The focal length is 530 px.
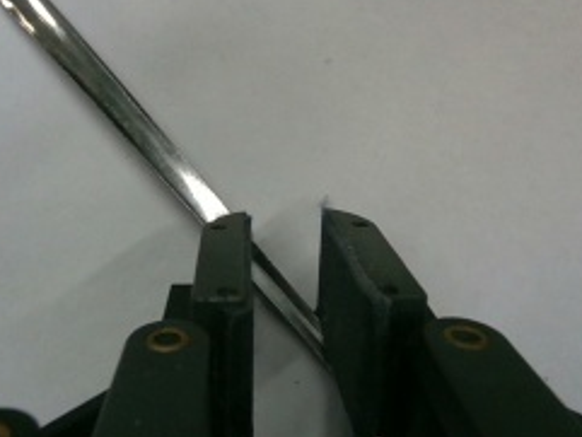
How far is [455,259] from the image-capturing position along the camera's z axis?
12.1cm

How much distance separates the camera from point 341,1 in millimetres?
141

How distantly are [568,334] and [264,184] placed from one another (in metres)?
0.074

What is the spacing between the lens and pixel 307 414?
0.106 m

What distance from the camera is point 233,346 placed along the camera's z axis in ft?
0.225

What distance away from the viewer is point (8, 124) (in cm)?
12.0

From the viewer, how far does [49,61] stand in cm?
12.6

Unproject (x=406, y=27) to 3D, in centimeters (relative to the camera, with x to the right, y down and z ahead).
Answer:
(3.0, -5.0, 14.0)

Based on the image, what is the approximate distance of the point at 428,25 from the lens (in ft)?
0.463

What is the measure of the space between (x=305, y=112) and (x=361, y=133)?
0.047 ft

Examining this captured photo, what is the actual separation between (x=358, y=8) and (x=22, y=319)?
113 mm

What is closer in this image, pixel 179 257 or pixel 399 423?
pixel 399 423

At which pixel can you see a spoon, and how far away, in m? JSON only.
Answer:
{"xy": [129, 131], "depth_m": 0.122}

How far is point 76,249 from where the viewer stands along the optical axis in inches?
4.41

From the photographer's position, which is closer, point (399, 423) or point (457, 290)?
point (399, 423)

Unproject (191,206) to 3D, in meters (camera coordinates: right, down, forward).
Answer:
(-0.023, -0.003, 0.118)

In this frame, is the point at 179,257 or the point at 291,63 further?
the point at 291,63
